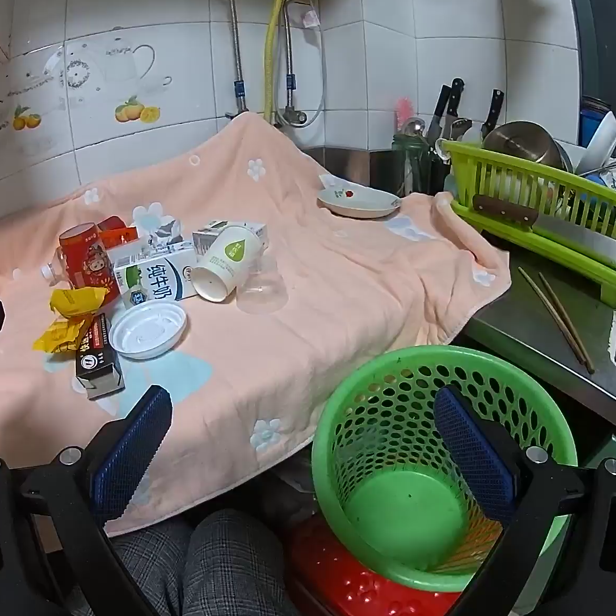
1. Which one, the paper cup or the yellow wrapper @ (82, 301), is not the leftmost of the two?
the paper cup
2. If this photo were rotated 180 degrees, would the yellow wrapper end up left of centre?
no
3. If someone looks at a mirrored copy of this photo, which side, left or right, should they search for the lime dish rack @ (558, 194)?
left
